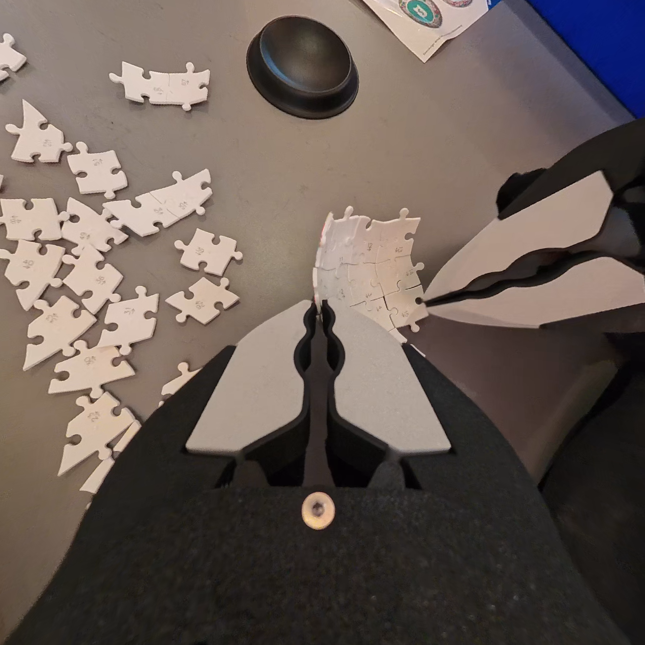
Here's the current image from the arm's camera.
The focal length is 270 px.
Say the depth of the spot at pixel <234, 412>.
0.07m.

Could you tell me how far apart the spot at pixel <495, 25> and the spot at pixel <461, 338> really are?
0.33m.

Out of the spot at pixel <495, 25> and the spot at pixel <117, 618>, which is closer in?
The spot at pixel <117, 618>.

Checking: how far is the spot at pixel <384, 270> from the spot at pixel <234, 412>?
0.15m.

